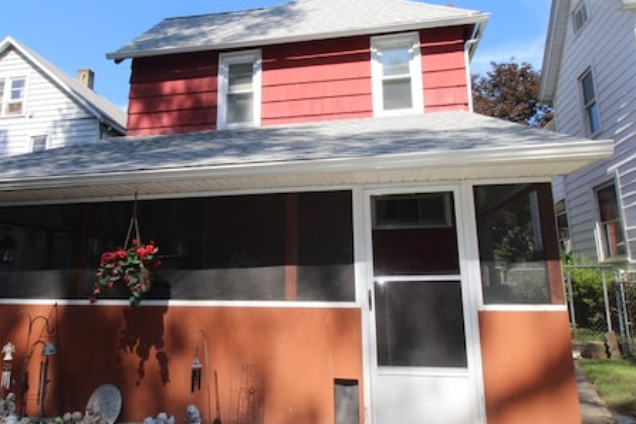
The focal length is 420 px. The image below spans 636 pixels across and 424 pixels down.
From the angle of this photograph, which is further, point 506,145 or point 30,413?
point 30,413

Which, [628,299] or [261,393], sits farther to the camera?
[628,299]

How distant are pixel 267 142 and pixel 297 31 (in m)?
2.53

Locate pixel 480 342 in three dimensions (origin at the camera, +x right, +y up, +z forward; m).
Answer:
(1.51, -1.22, 4.08)

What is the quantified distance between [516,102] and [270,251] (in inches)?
806

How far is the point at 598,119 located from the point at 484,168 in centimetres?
793

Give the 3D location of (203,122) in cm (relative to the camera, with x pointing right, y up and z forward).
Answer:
(-190, 148, 690)

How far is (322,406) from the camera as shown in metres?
4.15

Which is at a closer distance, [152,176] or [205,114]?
[152,176]

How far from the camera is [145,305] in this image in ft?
14.9

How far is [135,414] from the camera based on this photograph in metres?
4.39

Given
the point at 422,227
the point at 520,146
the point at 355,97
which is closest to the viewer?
the point at 520,146

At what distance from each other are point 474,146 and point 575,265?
7.24 meters

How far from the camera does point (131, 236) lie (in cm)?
485

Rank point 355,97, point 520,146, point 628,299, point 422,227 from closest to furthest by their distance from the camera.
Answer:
point 520,146 < point 422,227 < point 355,97 < point 628,299

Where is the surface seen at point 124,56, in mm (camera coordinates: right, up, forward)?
(-3367, 2709, 7116)

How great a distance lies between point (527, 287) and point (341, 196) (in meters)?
1.98

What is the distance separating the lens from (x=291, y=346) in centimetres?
428

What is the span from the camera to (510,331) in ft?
13.3

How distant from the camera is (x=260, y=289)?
4.46 metres

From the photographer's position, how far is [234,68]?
7.11m

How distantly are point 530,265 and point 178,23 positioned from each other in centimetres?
757

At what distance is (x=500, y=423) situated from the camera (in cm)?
396
